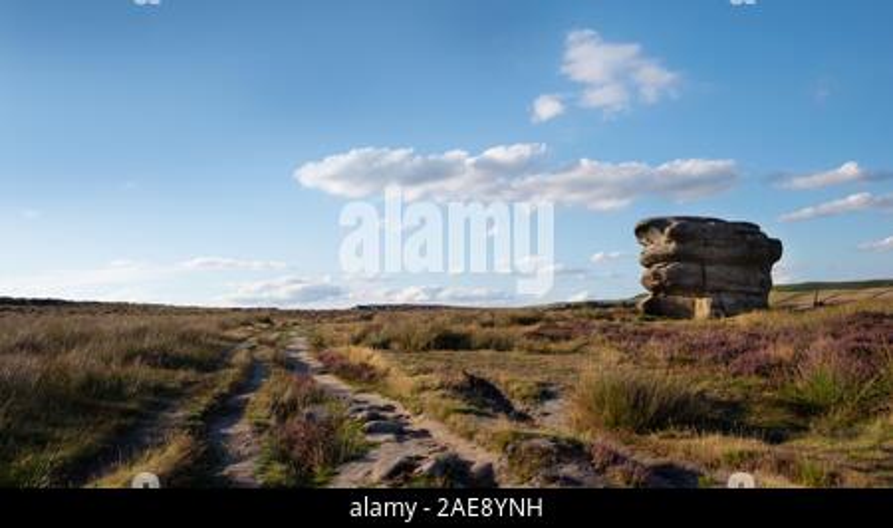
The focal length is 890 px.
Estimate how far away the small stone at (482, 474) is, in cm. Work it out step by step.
Edge pixels: (470, 474), (495, 474)
True span ≈ 29.1 cm
Span in the image = 495 - 470 = 25 px
Depth = focal length × true span / span in the image = 890 × 29.1 / 25 = 1036.0 cm
